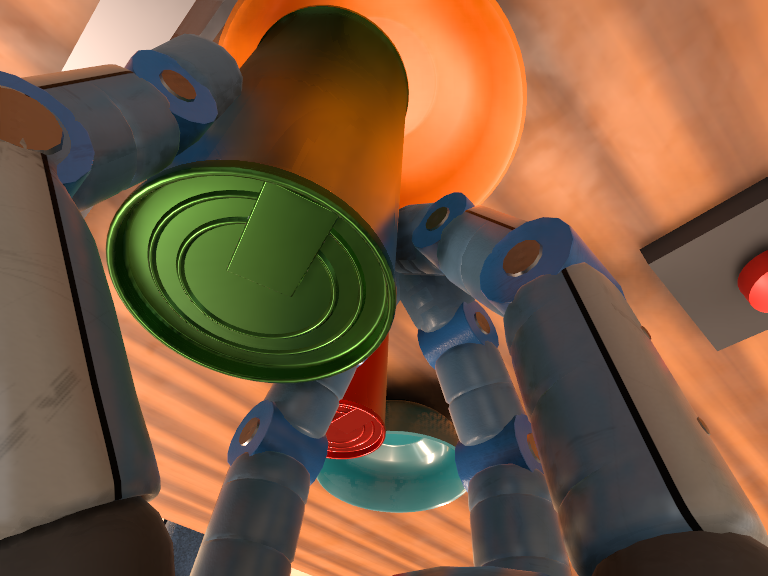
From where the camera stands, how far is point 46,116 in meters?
0.060

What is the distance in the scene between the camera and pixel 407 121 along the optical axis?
265 millimetres

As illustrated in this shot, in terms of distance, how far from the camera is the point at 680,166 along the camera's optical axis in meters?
0.283

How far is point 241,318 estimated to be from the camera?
109mm

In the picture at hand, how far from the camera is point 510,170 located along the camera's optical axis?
0.947 feet

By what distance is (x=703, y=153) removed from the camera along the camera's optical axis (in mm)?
277

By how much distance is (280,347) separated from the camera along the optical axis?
0.376 ft

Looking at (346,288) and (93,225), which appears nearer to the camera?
(346,288)

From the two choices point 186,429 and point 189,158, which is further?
point 186,429

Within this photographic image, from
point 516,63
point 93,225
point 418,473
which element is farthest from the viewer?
point 418,473

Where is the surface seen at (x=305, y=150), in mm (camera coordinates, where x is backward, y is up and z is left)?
(-90, 25, 14)

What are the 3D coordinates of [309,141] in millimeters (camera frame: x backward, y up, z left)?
(-93, 28, 14)

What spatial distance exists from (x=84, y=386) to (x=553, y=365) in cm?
5.2

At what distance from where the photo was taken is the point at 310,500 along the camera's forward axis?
573mm

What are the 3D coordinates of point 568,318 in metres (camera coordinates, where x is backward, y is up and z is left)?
(-0.065, -0.004, -0.025)

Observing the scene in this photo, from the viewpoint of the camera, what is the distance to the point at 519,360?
70 mm

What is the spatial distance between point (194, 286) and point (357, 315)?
0.035 m

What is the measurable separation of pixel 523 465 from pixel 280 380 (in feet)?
0.194

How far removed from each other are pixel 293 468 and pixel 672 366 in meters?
0.382

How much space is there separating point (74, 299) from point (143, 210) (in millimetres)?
44

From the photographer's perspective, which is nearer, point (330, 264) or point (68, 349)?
point (68, 349)

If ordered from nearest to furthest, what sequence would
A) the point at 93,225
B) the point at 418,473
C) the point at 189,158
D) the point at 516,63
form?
the point at 189,158 < the point at 516,63 < the point at 93,225 < the point at 418,473

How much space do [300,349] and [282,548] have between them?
41 millimetres
